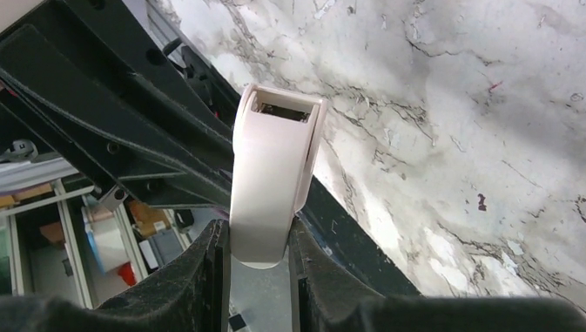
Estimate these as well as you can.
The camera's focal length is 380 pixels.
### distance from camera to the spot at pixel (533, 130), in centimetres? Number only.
16.8

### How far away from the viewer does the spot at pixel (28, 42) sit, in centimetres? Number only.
14.3

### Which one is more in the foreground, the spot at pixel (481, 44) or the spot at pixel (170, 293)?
spot at pixel (170, 293)

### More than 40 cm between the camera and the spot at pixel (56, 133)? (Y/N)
N

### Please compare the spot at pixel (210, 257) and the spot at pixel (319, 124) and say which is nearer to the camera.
spot at pixel (210, 257)

